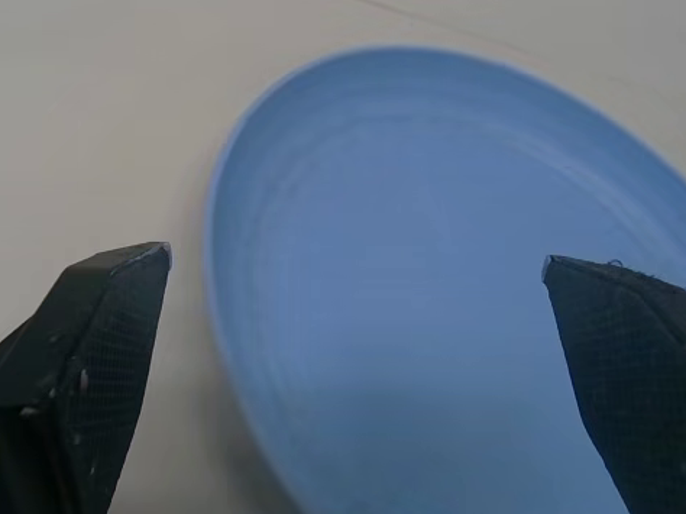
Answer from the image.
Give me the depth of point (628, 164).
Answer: approximately 9.5 inches
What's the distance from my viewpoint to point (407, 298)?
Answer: approximately 6.9 inches
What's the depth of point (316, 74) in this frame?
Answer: approximately 7.7 inches
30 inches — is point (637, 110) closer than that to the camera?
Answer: yep
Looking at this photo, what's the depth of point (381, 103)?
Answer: approximately 8.3 inches
